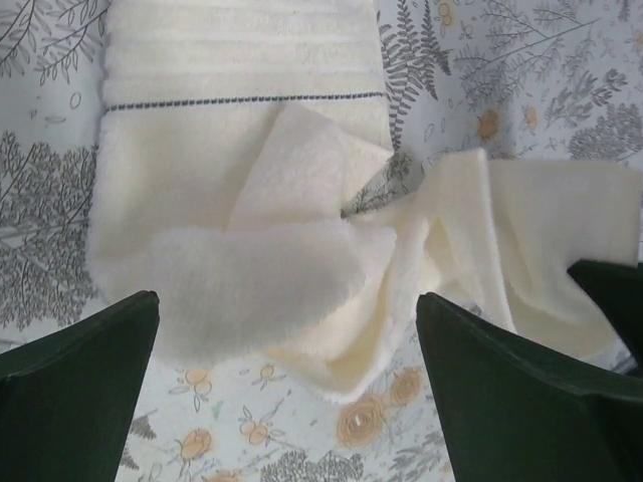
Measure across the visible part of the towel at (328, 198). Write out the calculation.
Real size ≈ 28.0 cm
Edge pixels: (97, 177), (638, 227)
Apparent size = √((638 - 97)² + (227 - 177)²) = 543 px
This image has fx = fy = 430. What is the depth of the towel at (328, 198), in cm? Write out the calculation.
Depth = focal length · real size / apparent size = 430 · 28.0 / 543 = 22.2 cm
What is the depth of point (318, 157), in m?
0.207
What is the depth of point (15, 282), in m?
0.196
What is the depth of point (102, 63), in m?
0.197
